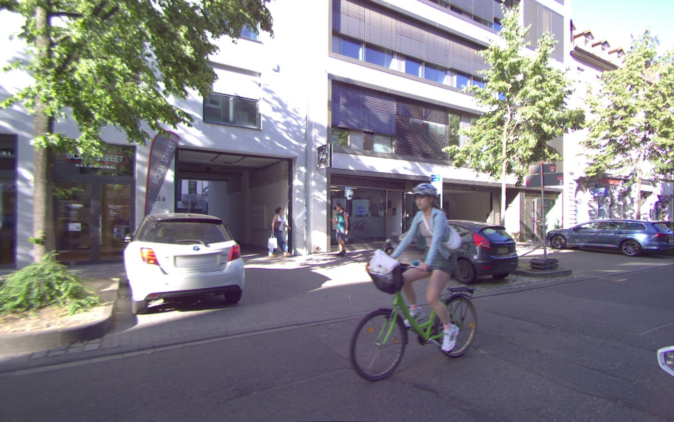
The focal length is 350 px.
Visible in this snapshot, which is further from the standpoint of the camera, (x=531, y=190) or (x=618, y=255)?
(x=531, y=190)

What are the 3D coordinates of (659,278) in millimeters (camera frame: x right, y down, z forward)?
(7867, 1533, 8495)

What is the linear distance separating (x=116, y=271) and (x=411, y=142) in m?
12.5

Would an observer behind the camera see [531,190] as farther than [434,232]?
Yes

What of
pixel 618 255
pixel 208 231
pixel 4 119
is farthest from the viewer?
pixel 618 255

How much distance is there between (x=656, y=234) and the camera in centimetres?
1363

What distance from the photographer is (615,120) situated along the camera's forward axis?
1581 centimetres

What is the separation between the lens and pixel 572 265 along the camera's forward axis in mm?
10722

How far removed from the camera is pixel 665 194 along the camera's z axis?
30969 millimetres

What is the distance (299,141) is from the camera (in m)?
13.0

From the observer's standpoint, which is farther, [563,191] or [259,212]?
[563,191]

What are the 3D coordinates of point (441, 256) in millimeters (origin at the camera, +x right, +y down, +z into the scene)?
(999, 405, 3394)

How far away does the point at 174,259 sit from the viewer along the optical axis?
5082mm

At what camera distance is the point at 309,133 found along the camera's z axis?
1315 cm

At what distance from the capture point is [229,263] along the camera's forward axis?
18.6 feet

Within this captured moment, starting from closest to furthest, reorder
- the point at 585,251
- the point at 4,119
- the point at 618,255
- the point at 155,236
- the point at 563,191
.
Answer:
1. the point at 155,236
2. the point at 4,119
3. the point at 618,255
4. the point at 585,251
5. the point at 563,191

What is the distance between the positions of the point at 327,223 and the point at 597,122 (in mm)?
13765

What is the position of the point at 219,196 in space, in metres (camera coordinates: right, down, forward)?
(-8.31, -1.12, 23.92)

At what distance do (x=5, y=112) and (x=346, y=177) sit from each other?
10414 millimetres

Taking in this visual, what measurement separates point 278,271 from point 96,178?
5.98 metres

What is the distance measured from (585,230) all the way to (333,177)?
11597 millimetres

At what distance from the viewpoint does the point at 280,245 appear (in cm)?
1240

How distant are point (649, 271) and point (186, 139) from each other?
46.7 ft
